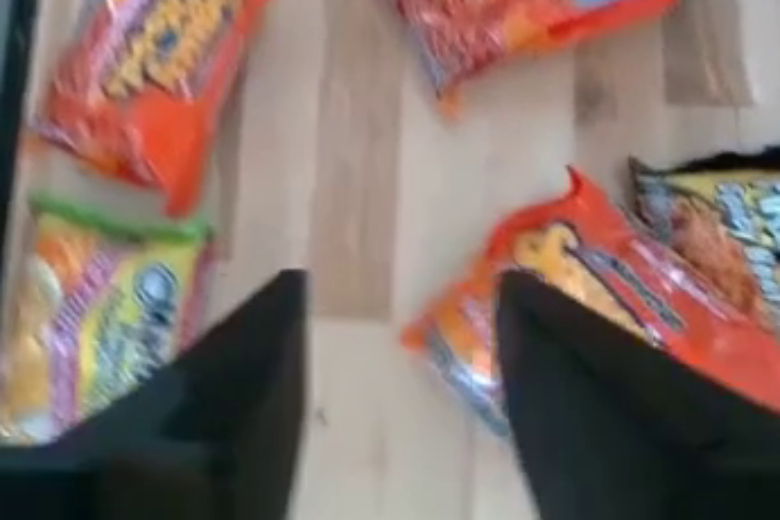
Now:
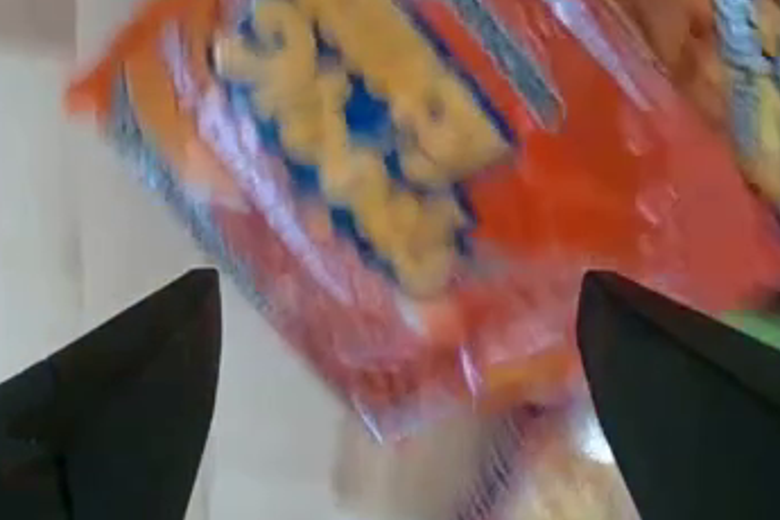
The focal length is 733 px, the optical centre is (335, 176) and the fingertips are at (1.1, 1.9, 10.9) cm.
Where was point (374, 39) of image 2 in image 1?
[583, 294]
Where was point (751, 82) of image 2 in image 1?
out of view
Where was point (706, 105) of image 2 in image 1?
[761, 322]
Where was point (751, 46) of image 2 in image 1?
[776, 290]
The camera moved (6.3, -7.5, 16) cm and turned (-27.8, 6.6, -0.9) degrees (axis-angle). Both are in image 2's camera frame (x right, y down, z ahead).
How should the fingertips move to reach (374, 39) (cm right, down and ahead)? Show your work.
In image 1: (583, 294)
Lens distortion: small
With the camera's turn undone = (583, 294) rotated by (27.8, -6.6, 0.9) degrees = (499, -66)
Disparity in x = 499 - 374 = 125 px
Pixels from centre = 499 - 335 = 164 px
Depth = (focal length * move right - pixels from centre * move ahead) / disparity = (733 * 6.3 - 164 * 16) / 125 = (4617.9 - 2624) / 125 = 1993.9 / 125 = 16.0 cm
Right of the camera = (x - centre x) * depth / focal length = (374 - 335) * 16.0 / 733 = 0.9 cm
Down from the camera = (y - centre y) * depth / focal length = (39 - 176) * 16.0 / 733 = -3.0 cm
Offset = (right, down, depth) - fingertips = (0.9, -3.0, 16.0) - (1.1, 1.9, 10.9) = (-0.2, -4.9, 5.1) cm
Between the fingers? no
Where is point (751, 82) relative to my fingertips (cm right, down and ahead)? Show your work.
In image 1: out of view, so can't triangulate
Depth by eye ≈ 15.7 cm
Right of the camera = (x - centre x) * depth / focal length = (751 - 335) * 15.7 / 733 = 8.9 cm
Down from the camera = (y - centre y) * depth / focal length = (82 - 176) * 15.7 / 733 = -2.0 cm
Offset = (right, down, depth) - fingertips = (8.9, -2.0, 15.7) - (1.1, 1.9, 10.9) = (7.8, -3.9, 4.8) cm
Between the fingers? no
